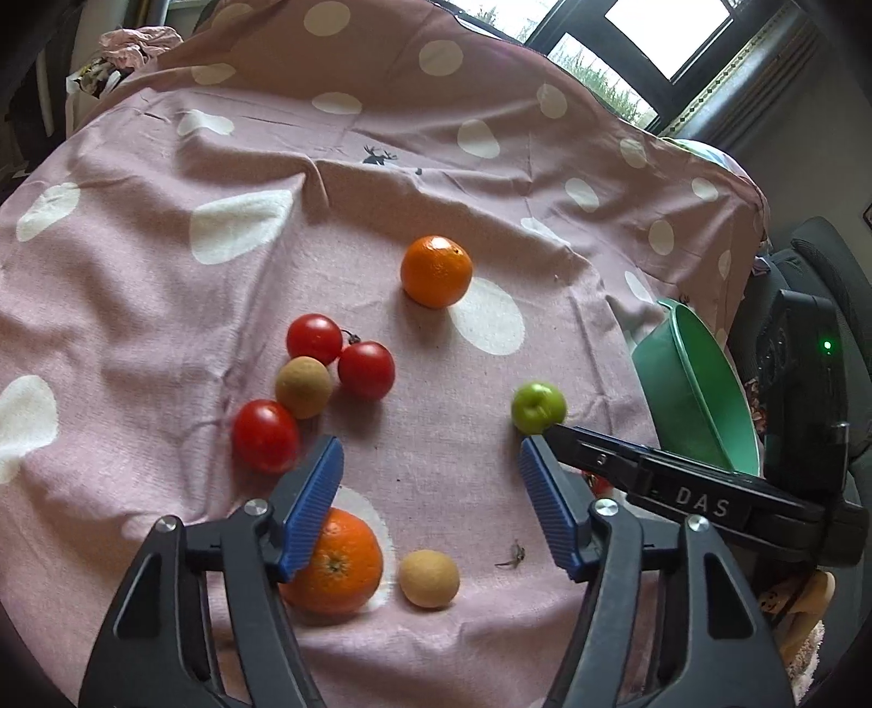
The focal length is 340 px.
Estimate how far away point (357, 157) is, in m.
0.28
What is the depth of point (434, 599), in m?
0.11
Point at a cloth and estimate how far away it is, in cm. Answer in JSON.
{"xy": [219, 202], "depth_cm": 15.6}
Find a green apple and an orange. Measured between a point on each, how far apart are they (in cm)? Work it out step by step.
Green apple: pixel (537, 404), depth ~ 18.2 cm
Orange: pixel (437, 269), depth ~ 19.5 cm
Difference across the image ~ 9.7 cm
Depth difference = 19.5 - 18.2 = 1.3 cm
Total distance = sqrt(difference across the image**2 + depth difference**2) = sqrt(9.7**2 + 1.3**2) = 9.8 cm
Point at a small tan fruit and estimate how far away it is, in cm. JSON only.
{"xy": [304, 386], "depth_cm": 13.4}
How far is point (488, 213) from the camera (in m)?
0.27
